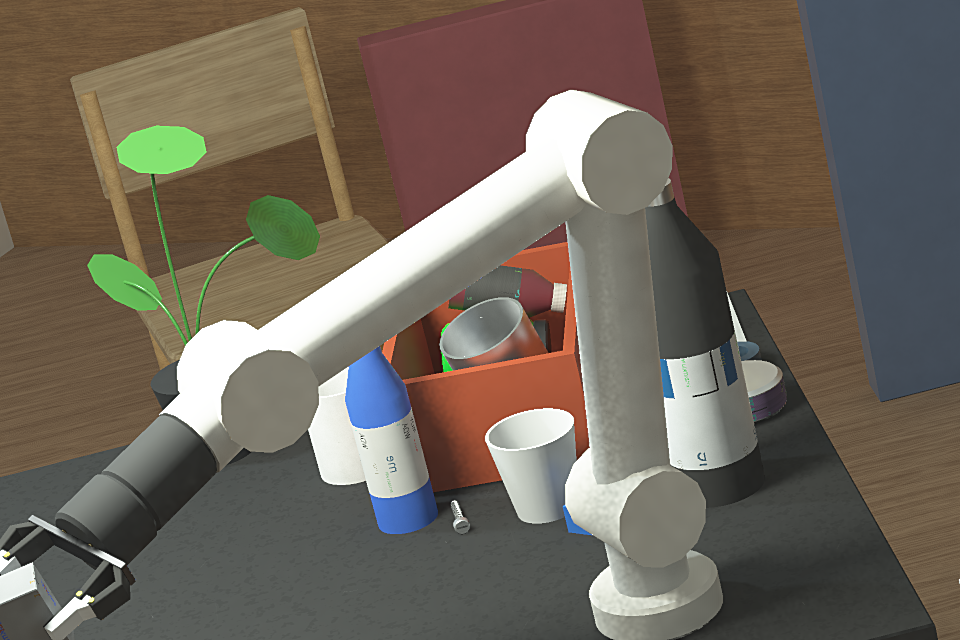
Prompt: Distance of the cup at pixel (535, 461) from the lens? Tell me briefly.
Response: The cup at pixel (535, 461) sits about 2.67 meters away.

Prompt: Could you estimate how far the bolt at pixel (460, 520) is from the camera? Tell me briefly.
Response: It's 2.71 meters away.

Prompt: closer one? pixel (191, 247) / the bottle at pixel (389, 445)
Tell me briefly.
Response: Pretty sure it's the bottle at pixel (389, 445).

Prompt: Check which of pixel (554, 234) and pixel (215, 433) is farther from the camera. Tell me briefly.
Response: Pixel (554, 234) is further away.

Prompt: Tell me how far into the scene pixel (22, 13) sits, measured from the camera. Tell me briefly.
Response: It's roughly 6.45 meters from the lens.

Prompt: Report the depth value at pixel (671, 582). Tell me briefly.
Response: It's 2.45 meters away.

